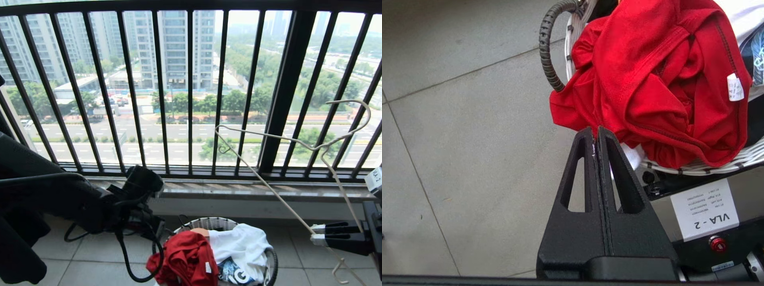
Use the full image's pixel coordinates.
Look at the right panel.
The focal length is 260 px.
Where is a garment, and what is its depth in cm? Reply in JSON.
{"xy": [654, 79], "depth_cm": 25.9}
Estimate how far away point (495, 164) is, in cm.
71.4
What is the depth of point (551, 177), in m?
0.719
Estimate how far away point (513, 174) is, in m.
0.719
